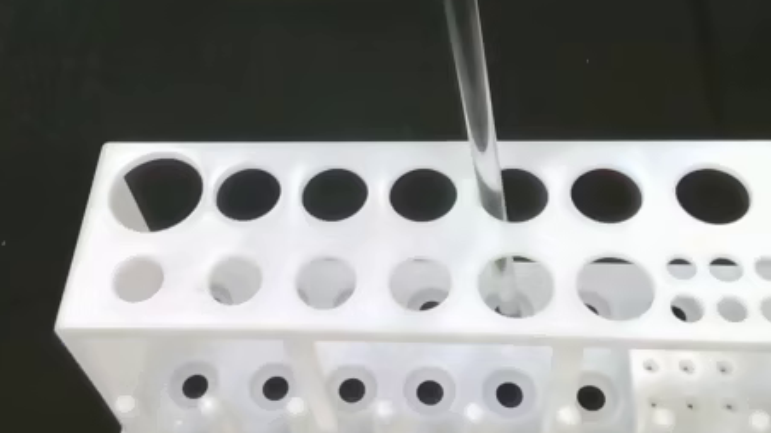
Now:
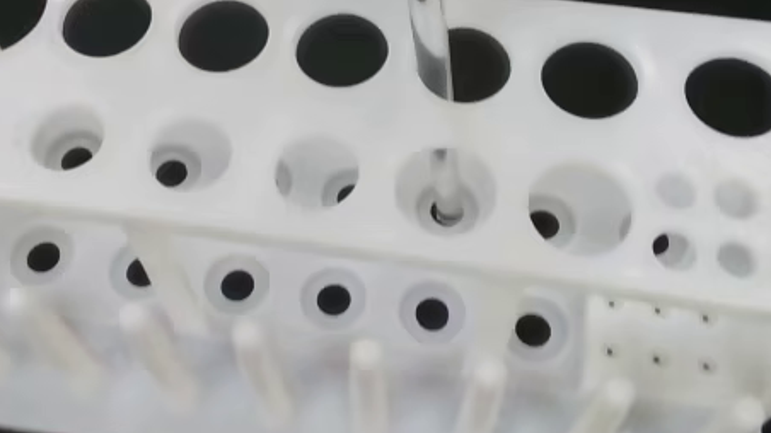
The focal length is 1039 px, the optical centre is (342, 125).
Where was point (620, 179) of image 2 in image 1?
[639, 263]
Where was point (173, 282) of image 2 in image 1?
[315, 384]
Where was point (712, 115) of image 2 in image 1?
[698, 211]
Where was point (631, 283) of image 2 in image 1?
[660, 335]
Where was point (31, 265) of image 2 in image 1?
[186, 393]
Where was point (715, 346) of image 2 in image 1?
[733, 390]
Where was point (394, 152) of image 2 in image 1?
[474, 263]
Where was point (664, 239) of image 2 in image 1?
[678, 307]
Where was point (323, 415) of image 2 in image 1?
out of view
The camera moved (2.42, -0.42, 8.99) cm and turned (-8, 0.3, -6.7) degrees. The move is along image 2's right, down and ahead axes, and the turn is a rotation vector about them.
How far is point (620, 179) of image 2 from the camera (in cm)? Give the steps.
Same point in image 1: (639, 263)
Lens distortion: small
Corrected for the turn = (639, 263) rotated by (8, -0.3, 6.7) degrees = (620, 150)
Disparity in y = 150 - 179 = -29 px
Pixels from centre = 150 - 125 = 25 px
Depth = (focal length * move down - pixels from centre * move ahead) / disparity = (1039 * (-0.42) - 25 * 8.99) / (-29) = (-436.38 - 224.75) / (-29) = -661.13 / (-29) = 22.8 cm
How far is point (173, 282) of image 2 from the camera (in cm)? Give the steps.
Same point in image 1: (315, 384)
Lens distortion: small
Corrected for the turn = (315, 384) rotated by (8, -0.3, 6.7) degrees = (289, 229)
Disparity in x = 289 - 173 = 116 px
Pixels from centre = 289 - 342 = -53 px
Depth = (focal length * move right - pixels from centre * move ahead) / disparity = (1039 * 2.42 - (-53) * 8.99) / 116 = (2514.38 - (-476.47)) / 116 = 2990.85 / 116 = 25.8 cm
